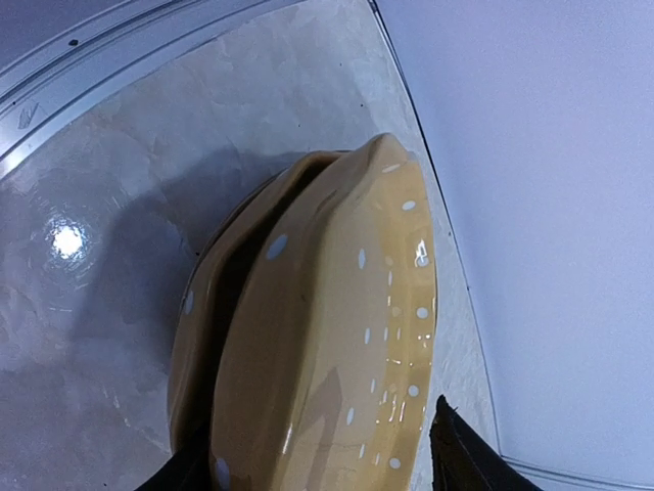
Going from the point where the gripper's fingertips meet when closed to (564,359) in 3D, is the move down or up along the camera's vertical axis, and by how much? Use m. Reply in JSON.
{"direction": "down", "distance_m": 0.113}

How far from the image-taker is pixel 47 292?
3.87 inches

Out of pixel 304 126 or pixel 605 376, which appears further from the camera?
pixel 605 376

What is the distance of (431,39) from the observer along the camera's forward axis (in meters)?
0.255

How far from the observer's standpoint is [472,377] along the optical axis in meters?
0.441

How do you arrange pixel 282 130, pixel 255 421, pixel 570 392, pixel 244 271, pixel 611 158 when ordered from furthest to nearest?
pixel 570 392 > pixel 611 158 > pixel 282 130 > pixel 244 271 > pixel 255 421

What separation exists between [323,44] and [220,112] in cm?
8.9

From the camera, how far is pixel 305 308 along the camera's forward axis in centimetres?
6.9

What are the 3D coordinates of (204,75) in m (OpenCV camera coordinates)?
(-0.054, -0.075, 0.140)

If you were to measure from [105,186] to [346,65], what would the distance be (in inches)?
6.47

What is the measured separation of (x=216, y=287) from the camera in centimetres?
8.9

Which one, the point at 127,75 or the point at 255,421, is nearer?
the point at 255,421

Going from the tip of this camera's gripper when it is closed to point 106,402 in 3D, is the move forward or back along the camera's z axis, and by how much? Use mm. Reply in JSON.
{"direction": "forward", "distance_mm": 20}

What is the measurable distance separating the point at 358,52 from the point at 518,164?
17.7 cm

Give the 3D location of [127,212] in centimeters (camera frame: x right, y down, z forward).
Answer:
(-7.5, -1.3, 12.1)

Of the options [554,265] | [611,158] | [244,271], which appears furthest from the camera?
[554,265]

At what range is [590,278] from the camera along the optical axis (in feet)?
1.047

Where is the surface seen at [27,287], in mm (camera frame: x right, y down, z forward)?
(-102, 14, 92)

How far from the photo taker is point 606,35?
17.0cm

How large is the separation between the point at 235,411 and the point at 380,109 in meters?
0.225

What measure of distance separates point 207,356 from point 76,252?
68mm

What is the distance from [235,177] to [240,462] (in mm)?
124

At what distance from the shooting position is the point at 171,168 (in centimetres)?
13.4

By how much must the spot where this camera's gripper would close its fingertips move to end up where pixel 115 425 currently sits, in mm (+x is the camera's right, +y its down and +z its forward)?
(-87, 21, 21)

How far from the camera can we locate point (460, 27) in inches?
9.25

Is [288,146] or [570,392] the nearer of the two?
[288,146]

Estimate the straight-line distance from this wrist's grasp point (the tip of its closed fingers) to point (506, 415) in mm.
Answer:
740
